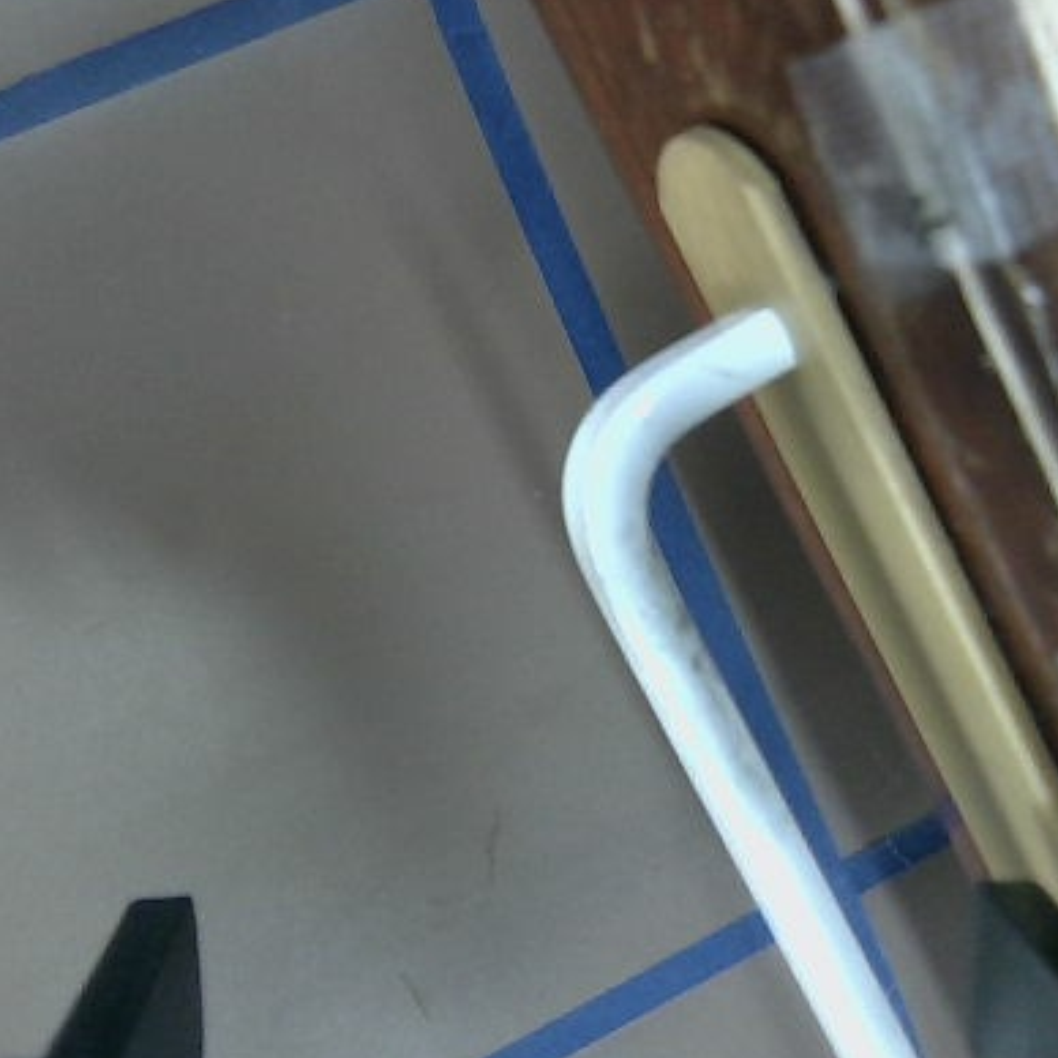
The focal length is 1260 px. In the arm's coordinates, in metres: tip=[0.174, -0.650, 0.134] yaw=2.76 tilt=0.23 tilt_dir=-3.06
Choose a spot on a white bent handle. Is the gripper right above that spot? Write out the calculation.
White bent handle: at (737, 353)
Where the gripper would land: (417, 710)
Offset right in the image ≈ 0.014 m
Offset up in the image ≈ 0.069 m
Image right, in the arm's axes = (cos(yaw), sin(yaw)) = (cos(2.76), sin(2.76)) = (-0.928, 0.372)
Image up, in the arm's axes = (-sin(yaw), cos(yaw)) = (-0.372, -0.928)
Move = offset right × image right + offset up × image up = 0.014 × (-0.928, 0.372) + 0.069 × (-0.372, -0.928) = (-0.039, -0.059) m
New position = tip + move = (0.174, -0.650) + (-0.039, -0.059) = (0.135, -0.709) m
Length of the move = √((-0.039)² + (-0.059)²) = 0.071 m
Lined up (within 0.02 m)? 0.071 ≥ 0.02, so no
